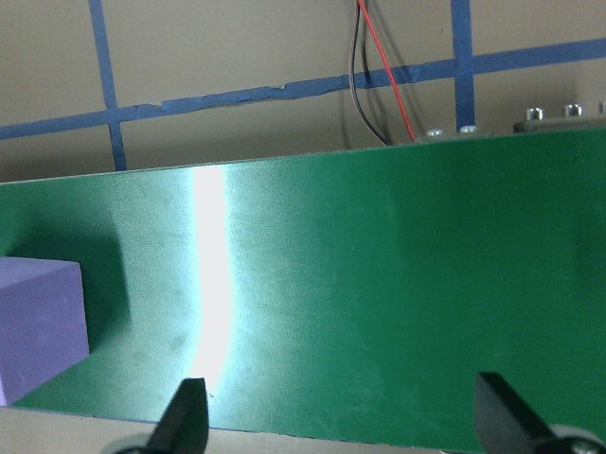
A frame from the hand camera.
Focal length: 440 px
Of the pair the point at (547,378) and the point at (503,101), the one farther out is the point at (503,101).
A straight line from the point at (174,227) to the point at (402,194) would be 12 cm long.
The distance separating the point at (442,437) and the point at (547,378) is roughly 6 cm.
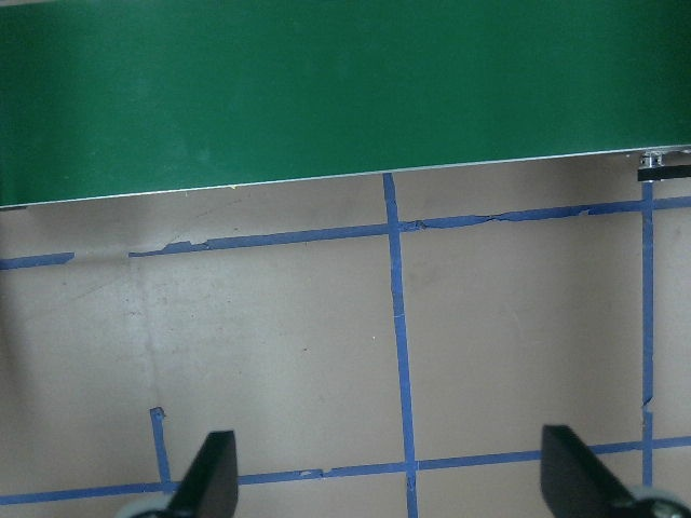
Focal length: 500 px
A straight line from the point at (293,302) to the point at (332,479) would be 19 cm long.
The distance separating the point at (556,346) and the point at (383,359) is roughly 17 cm.
